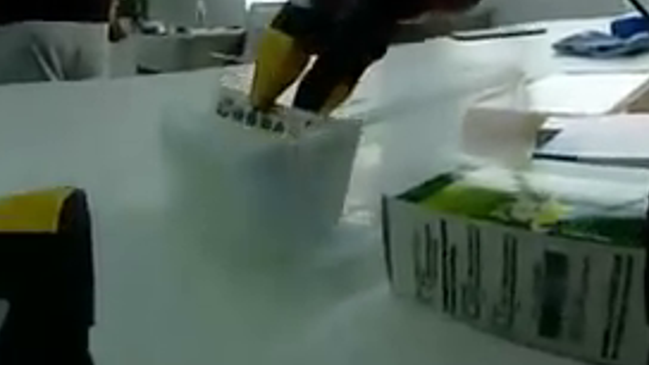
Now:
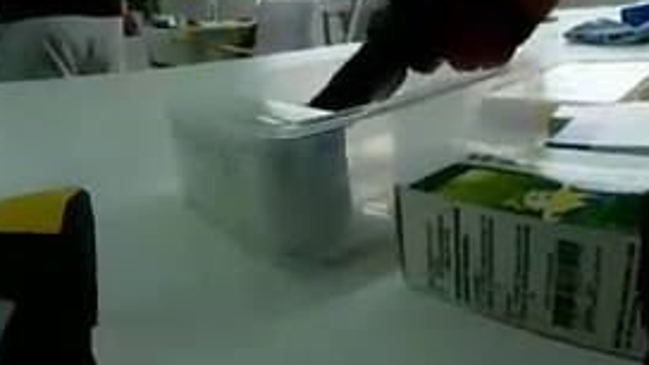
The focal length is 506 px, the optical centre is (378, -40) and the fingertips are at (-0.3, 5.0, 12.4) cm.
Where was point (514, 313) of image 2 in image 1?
[500, 324]
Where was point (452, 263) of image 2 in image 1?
[439, 274]
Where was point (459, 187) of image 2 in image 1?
[445, 198]
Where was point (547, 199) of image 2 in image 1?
[535, 210]
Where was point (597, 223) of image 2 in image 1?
[585, 234]
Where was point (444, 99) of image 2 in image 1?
[432, 109]
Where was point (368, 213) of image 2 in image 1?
[354, 222]
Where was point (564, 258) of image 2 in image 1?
[551, 269]
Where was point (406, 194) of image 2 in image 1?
[393, 204]
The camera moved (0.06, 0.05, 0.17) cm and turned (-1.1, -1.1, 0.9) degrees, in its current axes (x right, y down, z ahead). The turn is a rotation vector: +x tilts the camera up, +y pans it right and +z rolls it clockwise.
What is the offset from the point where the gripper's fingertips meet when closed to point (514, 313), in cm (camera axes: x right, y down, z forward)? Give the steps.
Match in image 1: (500, 324)
Lens distortion: too large to triangulate
Depth by eye ≈ 14.9 cm
Right of the camera ≈ 5.0 cm
Down from the camera ≈ 13.1 cm
Offset = (right, down, depth) − fingertips = (5.0, 13.1, 14.9) − (-0.3, 5.0, 12.4) = (5.3, 8.1, 2.5) cm
Between the fingers? no
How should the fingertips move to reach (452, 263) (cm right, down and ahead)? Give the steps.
Match in image 1: (439, 274)
Lens distortion: too large to triangulate
Depth by eye ≈ 17.2 cm
Right of the camera ≈ 2.9 cm
Down from the camera ≈ 12.0 cm
Offset = (right, down, depth) − fingertips = (2.9, 12.0, 17.2) − (-0.3, 5.0, 12.4) = (3.2, 7.0, 4.8) cm
Between the fingers? no
